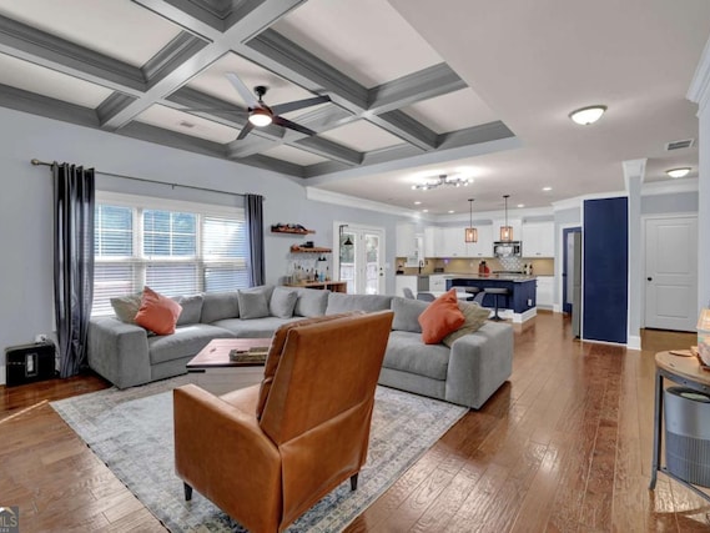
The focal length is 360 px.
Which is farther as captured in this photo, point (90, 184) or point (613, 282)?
point (613, 282)

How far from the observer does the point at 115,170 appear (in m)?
4.22

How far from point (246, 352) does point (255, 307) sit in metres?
2.29

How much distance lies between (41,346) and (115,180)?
201 centimetres

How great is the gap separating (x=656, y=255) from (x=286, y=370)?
795cm

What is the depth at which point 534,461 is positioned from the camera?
2.39 m

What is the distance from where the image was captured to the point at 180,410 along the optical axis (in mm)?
1762

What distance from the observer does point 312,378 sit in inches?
57.4

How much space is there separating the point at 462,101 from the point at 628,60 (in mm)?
1526

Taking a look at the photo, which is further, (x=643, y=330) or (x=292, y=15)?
(x=643, y=330)

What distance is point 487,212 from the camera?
10.0 metres

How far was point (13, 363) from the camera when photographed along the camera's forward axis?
343cm

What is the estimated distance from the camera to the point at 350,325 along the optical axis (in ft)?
5.08

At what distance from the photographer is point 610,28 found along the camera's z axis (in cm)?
218

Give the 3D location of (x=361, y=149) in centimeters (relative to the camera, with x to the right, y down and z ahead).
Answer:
(9, -179, 555)

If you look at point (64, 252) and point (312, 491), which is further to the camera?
point (64, 252)

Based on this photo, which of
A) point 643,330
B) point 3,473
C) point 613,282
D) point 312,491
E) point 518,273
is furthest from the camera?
point 518,273

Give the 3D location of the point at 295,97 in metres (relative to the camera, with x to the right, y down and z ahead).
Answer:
(-0.62, -1.72, 3.67)

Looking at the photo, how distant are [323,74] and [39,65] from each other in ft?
7.53

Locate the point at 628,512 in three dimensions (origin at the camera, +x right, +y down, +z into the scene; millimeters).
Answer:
(1408, 1271, 1941)

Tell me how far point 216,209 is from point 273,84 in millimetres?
2483

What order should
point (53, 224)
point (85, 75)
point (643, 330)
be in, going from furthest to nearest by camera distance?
point (643, 330)
point (53, 224)
point (85, 75)

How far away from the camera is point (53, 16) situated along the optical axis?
248 cm
